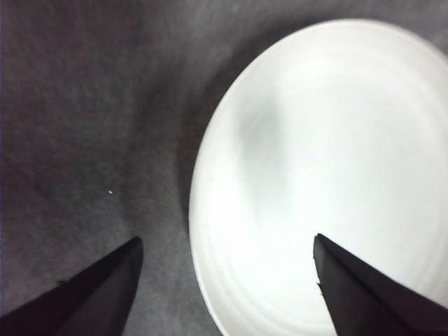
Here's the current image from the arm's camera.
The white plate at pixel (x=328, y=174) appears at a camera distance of 190 mm.
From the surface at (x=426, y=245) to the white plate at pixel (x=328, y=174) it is 93 mm.
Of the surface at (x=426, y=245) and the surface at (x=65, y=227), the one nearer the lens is the surface at (x=65, y=227).
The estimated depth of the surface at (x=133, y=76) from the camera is 160 mm.
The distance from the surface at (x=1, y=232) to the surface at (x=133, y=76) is 95 mm.
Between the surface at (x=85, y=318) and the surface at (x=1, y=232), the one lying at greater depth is the surface at (x=1, y=232).
